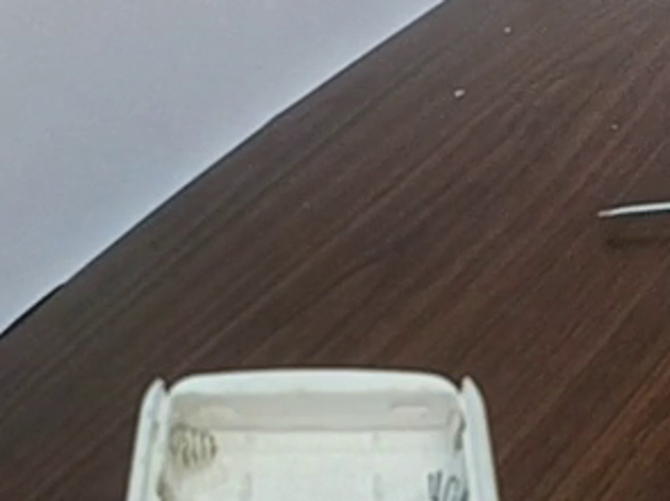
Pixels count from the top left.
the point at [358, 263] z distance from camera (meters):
0.388
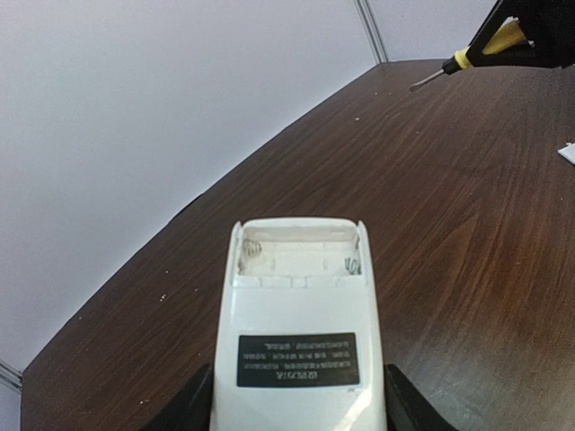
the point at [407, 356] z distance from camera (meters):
0.186
